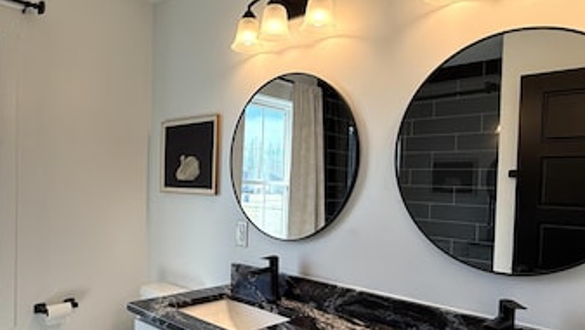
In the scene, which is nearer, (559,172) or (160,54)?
(559,172)

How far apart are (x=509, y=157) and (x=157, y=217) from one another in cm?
195

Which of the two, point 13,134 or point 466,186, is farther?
point 13,134

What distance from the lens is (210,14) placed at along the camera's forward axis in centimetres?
238

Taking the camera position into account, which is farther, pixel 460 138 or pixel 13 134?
pixel 13 134

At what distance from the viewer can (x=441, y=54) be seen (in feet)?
5.10

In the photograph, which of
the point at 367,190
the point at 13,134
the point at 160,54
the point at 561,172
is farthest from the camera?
the point at 160,54

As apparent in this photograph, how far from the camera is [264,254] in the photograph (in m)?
2.05

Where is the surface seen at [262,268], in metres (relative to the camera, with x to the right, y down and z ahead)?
(-0.14, 0.47, 1.97)

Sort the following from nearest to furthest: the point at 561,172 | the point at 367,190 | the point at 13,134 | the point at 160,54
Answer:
the point at 561,172 < the point at 367,190 < the point at 13,134 < the point at 160,54

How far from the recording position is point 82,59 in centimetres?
240

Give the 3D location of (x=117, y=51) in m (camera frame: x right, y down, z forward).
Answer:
(-1.00, -0.64, 2.55)

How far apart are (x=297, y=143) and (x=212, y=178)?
58cm

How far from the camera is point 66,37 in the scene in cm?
234

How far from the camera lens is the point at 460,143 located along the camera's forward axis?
1502 mm

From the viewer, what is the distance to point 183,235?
8.08 feet

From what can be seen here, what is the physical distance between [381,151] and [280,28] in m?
0.67

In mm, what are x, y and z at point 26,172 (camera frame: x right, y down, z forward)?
(-1323, 43, 2170)

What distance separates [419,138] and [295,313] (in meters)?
0.81

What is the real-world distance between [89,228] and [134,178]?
0.39 m

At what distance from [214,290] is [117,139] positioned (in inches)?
43.9

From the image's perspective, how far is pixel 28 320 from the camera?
84.9 inches

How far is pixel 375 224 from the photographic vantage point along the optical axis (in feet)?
5.54
